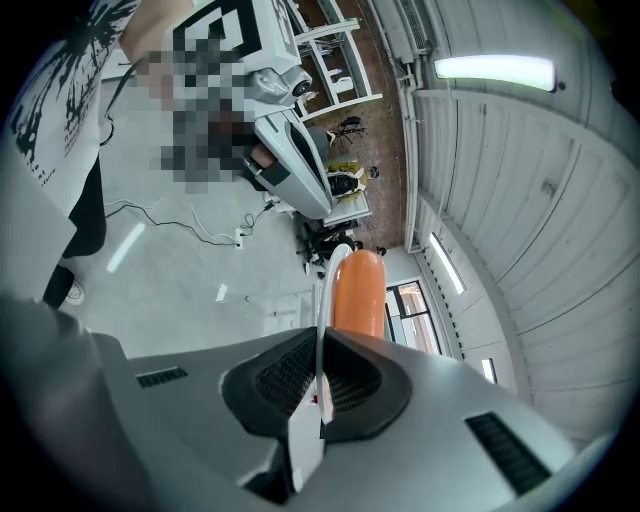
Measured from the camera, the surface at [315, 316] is 1.03 m away.
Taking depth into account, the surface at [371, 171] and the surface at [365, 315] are 2.26 m apart.
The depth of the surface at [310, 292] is 1.27 m.
